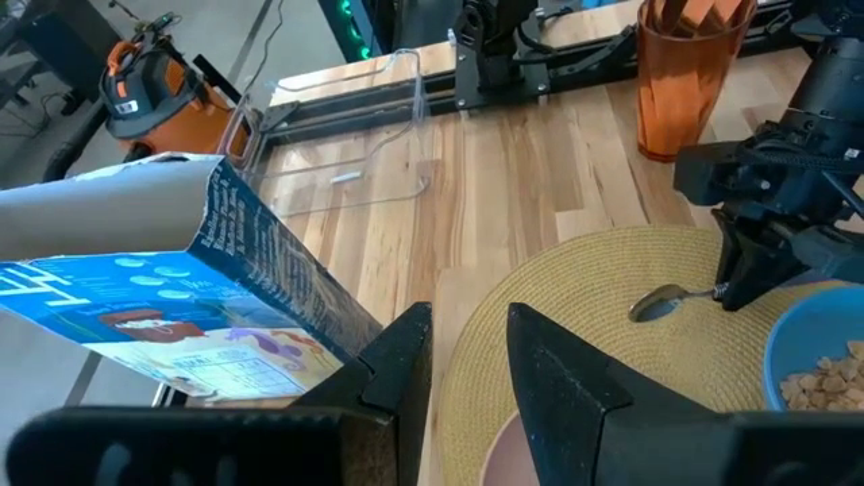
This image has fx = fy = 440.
Straight-line range from the fingertips to the amber cup: 401 millimeters.
The spoon lies roughly 354 millimeters from the fingertips.
With respect to the gripper tips, the lateral displacement of the blue printed carton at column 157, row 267 is 157 millimeters to the left.
The distance separating the bowl at column 814, row 330 from the fingertips is 347 millimeters.
Along the tool axis, the blue printed carton sits beyond the tool tip by 114 millimeters.
